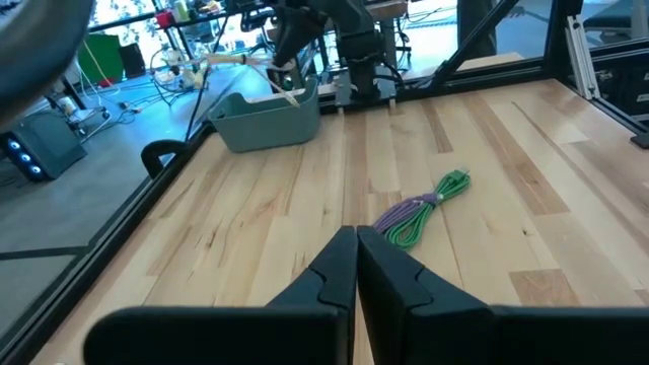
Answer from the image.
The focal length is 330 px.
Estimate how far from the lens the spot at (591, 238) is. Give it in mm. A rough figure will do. Roughly 329 mm
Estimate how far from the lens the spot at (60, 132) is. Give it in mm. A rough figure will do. Roughly 3323 mm
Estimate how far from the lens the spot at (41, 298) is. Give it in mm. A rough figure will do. Roughly 1796 mm
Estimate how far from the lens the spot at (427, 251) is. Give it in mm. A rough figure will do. Roughly 360 mm
